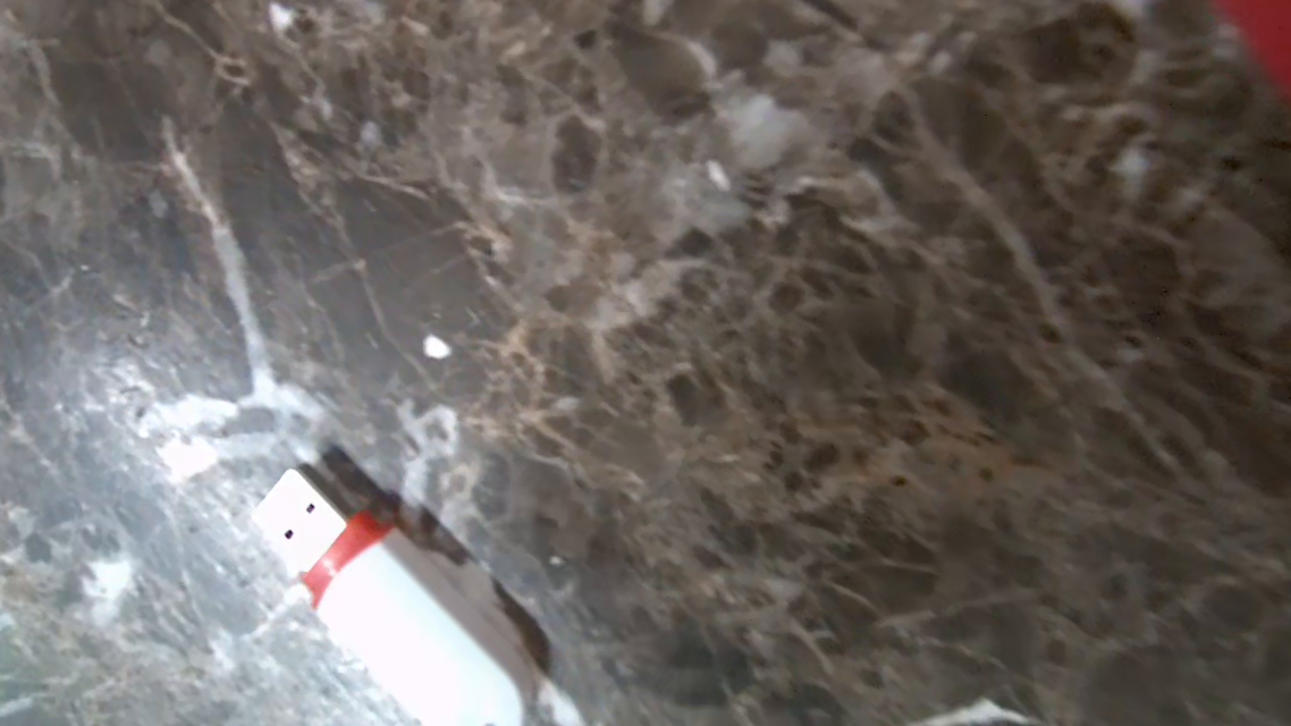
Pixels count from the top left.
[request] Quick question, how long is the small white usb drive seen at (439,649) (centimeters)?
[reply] It's about 5.5 cm long.
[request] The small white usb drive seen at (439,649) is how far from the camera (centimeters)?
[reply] Roughly 12.4 cm.
